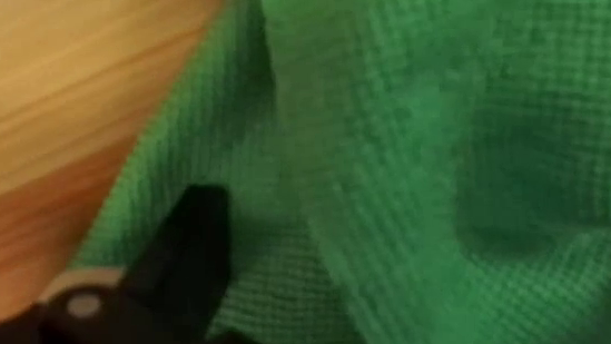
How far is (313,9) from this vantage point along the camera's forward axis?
0.122 m

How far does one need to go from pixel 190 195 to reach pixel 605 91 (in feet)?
0.235

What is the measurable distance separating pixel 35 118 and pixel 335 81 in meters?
0.062

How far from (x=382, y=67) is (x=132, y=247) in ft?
0.207

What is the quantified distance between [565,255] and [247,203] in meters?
0.056

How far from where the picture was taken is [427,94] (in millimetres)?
120

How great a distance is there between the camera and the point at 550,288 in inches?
5.55

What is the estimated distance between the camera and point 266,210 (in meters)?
0.150

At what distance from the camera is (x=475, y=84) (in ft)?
0.405

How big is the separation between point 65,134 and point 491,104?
7.7cm

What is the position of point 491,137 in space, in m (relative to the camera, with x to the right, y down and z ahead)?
(0.029, -0.005, 0.128)

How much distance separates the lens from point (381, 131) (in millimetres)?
120

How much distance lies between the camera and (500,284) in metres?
0.140

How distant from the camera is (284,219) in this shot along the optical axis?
150 millimetres

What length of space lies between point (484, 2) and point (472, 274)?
4.7 cm

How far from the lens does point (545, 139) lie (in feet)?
0.410

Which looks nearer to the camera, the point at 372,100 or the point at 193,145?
the point at 372,100

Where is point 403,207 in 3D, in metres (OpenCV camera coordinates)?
(0.015, 0.005, 0.126)

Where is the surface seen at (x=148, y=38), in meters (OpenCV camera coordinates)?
(-0.028, -0.024, 0.143)
